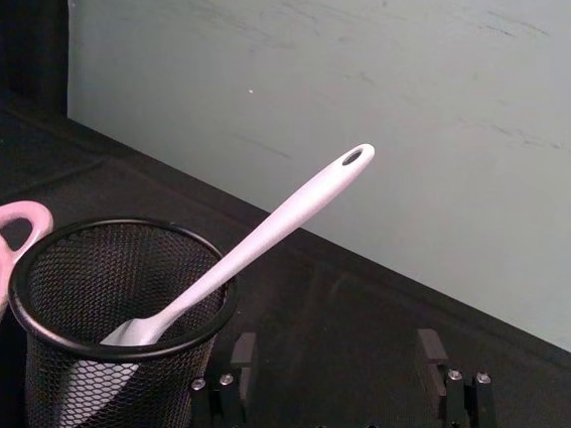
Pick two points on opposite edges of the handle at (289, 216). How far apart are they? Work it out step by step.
Real size ≈ 12.9 cm
Opposite edges: (165, 323), (372, 146)
Apparent size = √((372 − 165)² + (323 − 146)²) = 272 px
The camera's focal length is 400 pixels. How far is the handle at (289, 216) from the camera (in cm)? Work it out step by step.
Depth = focal length × real size ÷ apparent size = 400 × 12.9 ÷ 272 = 19.0 cm
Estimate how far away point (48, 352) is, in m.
0.142
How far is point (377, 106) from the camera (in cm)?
67.9
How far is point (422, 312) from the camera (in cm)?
37.9
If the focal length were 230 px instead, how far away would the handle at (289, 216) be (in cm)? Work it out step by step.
Depth = focal length × real size ÷ apparent size = 230 × 12.9 ÷ 272 = 10.9 cm
